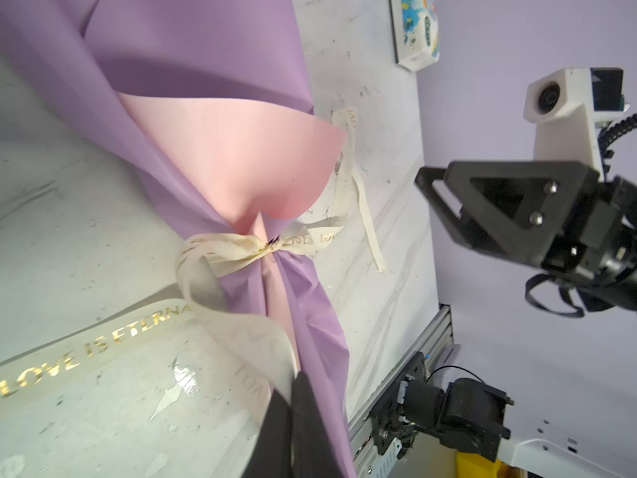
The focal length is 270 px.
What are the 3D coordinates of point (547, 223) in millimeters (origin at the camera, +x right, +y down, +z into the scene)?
(149, -10, 191)

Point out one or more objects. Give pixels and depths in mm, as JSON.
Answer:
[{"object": "cream ribbon", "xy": [250, 252], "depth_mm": 186}]

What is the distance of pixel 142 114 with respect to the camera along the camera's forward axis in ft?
0.405

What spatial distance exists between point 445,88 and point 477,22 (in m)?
0.122

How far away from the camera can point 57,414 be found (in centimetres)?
14.9

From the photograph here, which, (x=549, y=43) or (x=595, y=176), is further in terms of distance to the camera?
(x=549, y=43)

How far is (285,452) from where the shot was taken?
2.48 inches

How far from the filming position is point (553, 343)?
0.620 m

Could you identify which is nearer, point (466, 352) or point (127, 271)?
point (127, 271)

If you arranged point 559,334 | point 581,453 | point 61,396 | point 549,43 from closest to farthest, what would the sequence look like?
point 61,396 < point 581,453 < point 549,43 < point 559,334

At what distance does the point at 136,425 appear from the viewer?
0.181 metres

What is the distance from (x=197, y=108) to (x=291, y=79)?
0.228 ft

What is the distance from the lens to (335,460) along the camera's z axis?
6.3 centimetres

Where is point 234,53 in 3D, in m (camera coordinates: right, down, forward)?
(-0.054, -0.110, 0.165)

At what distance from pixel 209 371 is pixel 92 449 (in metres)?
0.083

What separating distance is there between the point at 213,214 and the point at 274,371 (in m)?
0.100

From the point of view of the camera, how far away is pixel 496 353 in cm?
69.1

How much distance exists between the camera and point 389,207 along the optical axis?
0.495 m
